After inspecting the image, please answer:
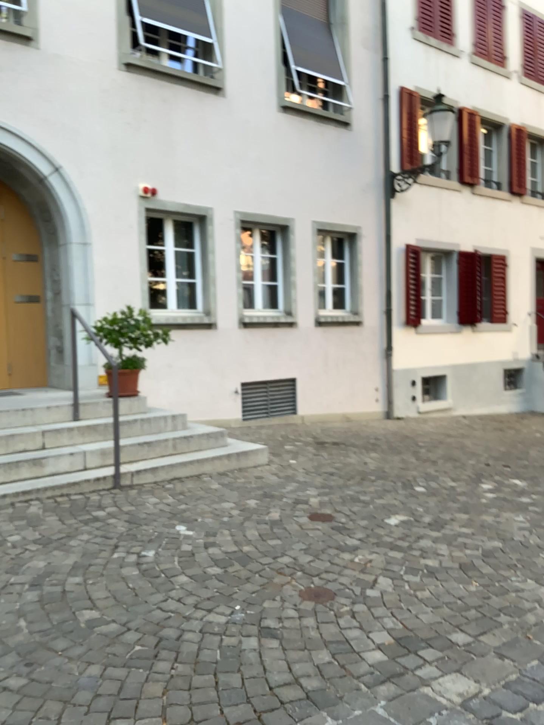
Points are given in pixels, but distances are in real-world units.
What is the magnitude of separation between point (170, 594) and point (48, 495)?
2103mm

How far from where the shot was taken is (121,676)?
94.1 inches

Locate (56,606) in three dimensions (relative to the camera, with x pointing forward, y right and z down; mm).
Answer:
(2932, -1033, 1214)

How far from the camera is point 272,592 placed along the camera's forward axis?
317 cm

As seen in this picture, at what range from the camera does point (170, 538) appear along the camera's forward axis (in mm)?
3893

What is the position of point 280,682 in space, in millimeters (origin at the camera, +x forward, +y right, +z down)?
(2418, 39, 1305)

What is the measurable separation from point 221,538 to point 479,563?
1.59 m

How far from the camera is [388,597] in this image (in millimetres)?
3162

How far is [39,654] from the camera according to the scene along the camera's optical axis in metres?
2.52

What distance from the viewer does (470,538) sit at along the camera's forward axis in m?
3.90

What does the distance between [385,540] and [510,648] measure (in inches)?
49.0

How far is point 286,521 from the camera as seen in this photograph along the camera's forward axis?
421 cm

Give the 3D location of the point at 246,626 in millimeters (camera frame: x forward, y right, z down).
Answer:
(2801, -112, 1251)

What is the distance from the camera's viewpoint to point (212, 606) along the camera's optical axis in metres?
2.99

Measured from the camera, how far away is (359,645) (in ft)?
8.61
